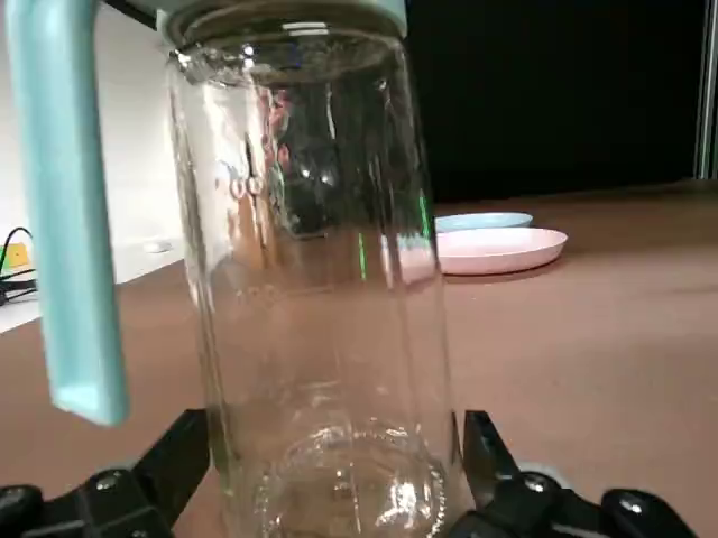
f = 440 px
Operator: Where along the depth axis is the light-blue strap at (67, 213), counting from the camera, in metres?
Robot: ~0.072 m
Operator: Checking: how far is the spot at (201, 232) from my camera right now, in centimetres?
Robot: ~10.8 cm
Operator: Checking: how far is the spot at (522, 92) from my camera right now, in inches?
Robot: ~44.7 in
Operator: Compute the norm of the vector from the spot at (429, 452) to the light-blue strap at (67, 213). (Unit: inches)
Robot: ~4.3 in
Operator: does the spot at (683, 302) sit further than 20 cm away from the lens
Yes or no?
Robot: Yes
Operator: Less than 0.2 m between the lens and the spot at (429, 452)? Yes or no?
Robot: Yes
